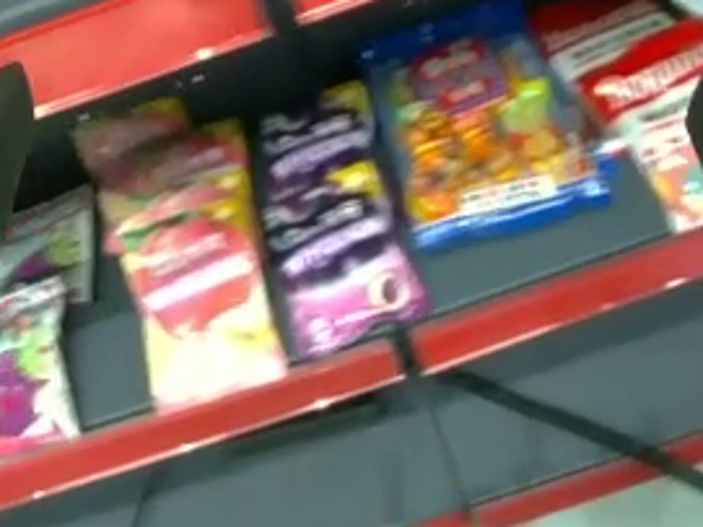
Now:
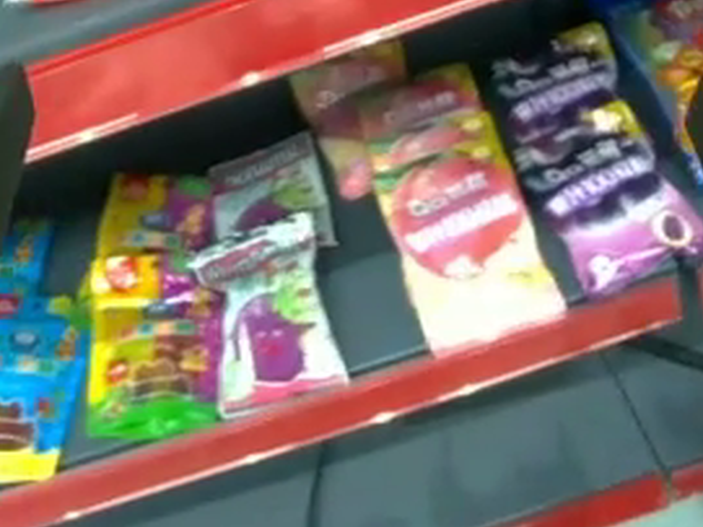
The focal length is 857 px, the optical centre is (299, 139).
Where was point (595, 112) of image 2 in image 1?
[343, 172]
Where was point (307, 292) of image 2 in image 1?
[47, 349]
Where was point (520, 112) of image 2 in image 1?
[277, 170]
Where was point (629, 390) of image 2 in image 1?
[443, 425]
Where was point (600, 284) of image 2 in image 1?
[316, 346]
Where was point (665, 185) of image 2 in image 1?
[391, 247]
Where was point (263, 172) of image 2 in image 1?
[43, 224]
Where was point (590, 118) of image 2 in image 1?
[337, 177]
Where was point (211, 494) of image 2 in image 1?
[43, 523]
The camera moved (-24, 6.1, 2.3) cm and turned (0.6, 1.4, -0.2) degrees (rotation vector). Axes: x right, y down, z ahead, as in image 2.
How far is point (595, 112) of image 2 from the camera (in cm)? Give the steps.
Same point in image 1: (343, 172)
Lens distortion: small
Without the rotation = (343, 172) rotated by (-0.6, -1.4, 0.2) degrees = (322, 181)
Parallax in x = 322 − 595 = -273 px
Pixels from centre = 322 − 299 = 23 px
Depth = (focal length × move right − pixels from centre × move ahead) / parallax = (857 × (-24) − 23 × 2.3) / (-273) = (-20568 − 52.9) / (-273) = -20620.9 / (-273) = 75.5 cm
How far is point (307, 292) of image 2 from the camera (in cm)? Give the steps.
Same point in image 1: (47, 349)
Lens distortion: small
Without the rotation = (47, 349) rotated by (-0.6, -1.4, 0.2) degrees = (23, 359)
Parallax in x = 23 − 307 = -284 px
Pixels from centre = 23 − 299 = -276 px
Depth = (focal length × move right − pixels from centre × move ahead) / parallax = (857 × (-24) − (-276) × 2.3) / (-284) = (-20568 − (-634.8)) / (-284) = -19933.2 / (-284) = 70.2 cm
